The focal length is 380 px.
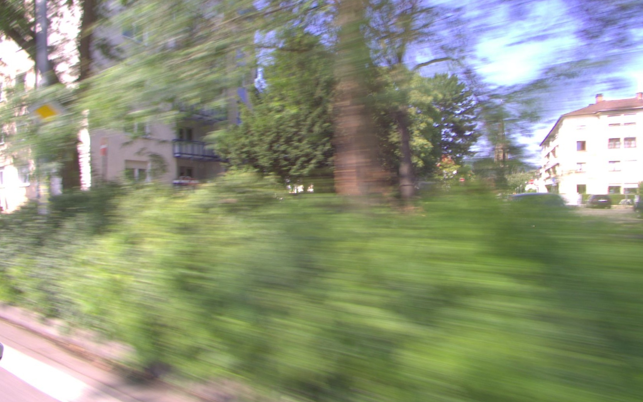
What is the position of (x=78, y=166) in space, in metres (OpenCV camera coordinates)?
(-5.61, -0.76, 9.02)

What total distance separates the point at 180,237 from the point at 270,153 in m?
19.1

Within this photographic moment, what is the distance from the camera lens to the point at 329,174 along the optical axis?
22.7m

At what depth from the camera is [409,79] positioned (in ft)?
6.29

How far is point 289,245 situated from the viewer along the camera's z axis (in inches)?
111

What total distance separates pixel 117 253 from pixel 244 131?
64.0 feet

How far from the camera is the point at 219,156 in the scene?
92.7 ft

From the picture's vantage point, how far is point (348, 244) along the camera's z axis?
2.77m

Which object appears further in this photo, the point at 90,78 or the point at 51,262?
the point at 51,262

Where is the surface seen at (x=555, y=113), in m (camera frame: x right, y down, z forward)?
(1.04, -0.37, 1.63)

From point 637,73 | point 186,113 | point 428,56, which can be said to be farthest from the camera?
point 186,113

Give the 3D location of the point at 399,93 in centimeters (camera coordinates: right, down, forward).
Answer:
(41, -54, 195)

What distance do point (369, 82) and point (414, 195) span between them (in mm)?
12189

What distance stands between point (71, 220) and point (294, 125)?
1687 centimetres

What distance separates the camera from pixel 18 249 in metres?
5.35

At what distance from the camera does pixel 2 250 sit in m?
5.38

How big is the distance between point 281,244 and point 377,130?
7.29 ft

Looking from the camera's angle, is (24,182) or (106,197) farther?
(24,182)

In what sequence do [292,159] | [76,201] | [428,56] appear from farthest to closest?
[292,159], [76,201], [428,56]

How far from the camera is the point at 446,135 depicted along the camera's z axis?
2.41 m

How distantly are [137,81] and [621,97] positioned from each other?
6.61 m

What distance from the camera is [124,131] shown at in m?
4.22
